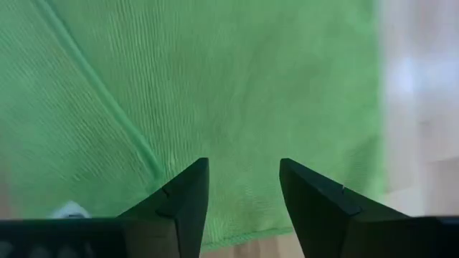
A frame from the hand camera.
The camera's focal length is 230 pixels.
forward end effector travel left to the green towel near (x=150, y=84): 4.0 centimetres
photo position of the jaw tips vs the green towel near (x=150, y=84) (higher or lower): lower
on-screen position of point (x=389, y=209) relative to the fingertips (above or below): below
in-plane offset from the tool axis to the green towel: left by 5.6 centimetres, up by 3.3 centimetres
